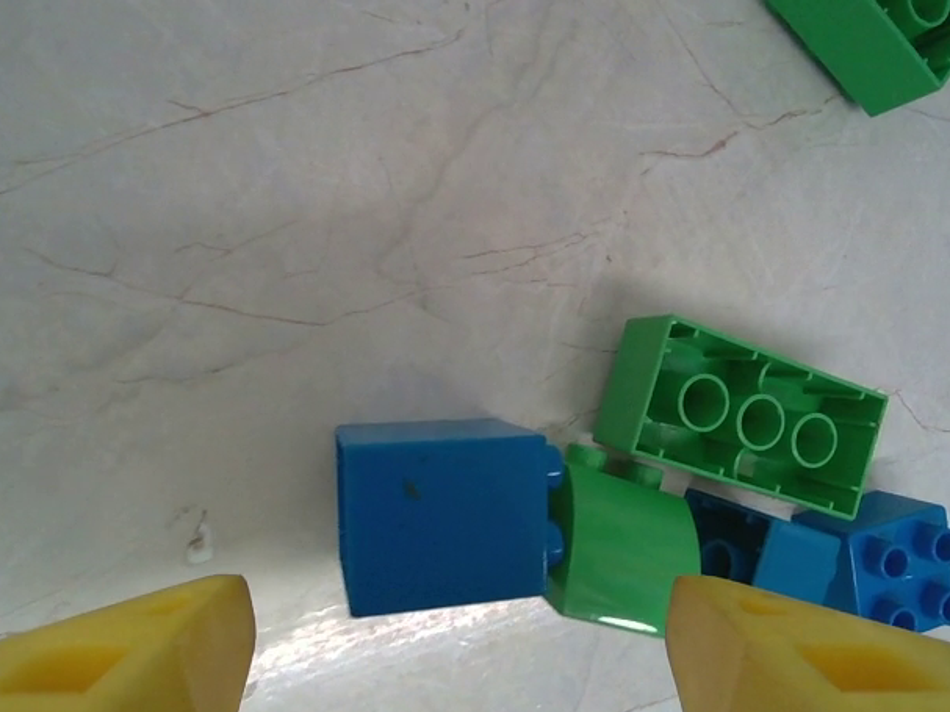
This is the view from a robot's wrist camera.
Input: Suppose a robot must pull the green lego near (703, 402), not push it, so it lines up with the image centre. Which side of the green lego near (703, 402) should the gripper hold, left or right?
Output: Left.
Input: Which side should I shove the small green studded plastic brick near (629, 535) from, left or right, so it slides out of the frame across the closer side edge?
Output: Left.
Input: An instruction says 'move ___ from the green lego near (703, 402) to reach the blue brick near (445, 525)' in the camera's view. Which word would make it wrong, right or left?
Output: Right.
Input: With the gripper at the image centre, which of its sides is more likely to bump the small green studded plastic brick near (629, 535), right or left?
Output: Right.
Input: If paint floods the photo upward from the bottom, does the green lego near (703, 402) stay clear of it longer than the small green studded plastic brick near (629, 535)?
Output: Yes.
